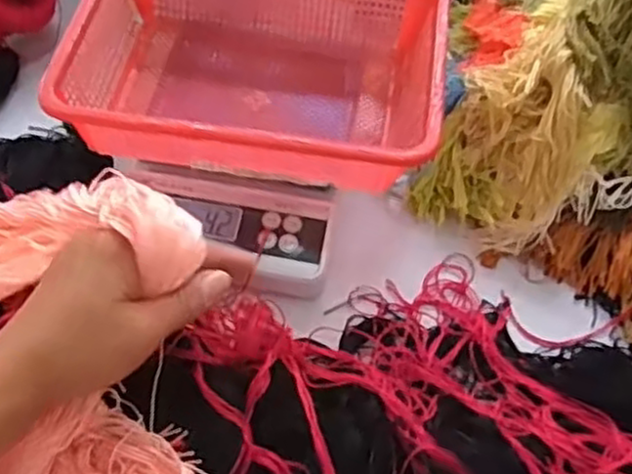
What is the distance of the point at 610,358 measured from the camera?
45.7 cm

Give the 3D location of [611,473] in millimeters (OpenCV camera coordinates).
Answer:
(156, 126, 402)

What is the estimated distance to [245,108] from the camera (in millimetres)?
535

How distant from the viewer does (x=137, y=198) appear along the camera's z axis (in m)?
0.361

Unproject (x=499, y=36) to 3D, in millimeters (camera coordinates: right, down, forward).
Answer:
(138, -153, 571)

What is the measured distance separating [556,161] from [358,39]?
17.9 centimetres

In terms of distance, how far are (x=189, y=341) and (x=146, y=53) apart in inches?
9.88

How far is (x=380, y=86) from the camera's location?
0.567 m

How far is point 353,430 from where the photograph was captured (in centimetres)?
41.1

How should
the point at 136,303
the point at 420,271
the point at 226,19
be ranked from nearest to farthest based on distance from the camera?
the point at 136,303, the point at 420,271, the point at 226,19

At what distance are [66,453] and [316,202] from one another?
0.226 m

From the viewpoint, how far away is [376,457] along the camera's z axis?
1.323ft

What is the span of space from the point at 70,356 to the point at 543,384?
0.921 ft

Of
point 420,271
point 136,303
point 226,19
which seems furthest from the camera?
point 226,19

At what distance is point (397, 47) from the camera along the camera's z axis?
0.563 meters

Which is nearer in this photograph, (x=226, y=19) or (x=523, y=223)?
(x=523, y=223)

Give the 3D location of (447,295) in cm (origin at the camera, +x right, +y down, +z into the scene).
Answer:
(8.7, 3.9, 50.2)

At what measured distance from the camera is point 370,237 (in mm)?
527

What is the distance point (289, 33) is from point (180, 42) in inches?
3.43

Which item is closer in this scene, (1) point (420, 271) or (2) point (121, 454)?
(2) point (121, 454)

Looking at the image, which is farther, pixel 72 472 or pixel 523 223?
pixel 523 223

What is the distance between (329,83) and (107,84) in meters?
0.171

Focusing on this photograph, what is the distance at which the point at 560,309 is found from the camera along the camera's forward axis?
50.8cm
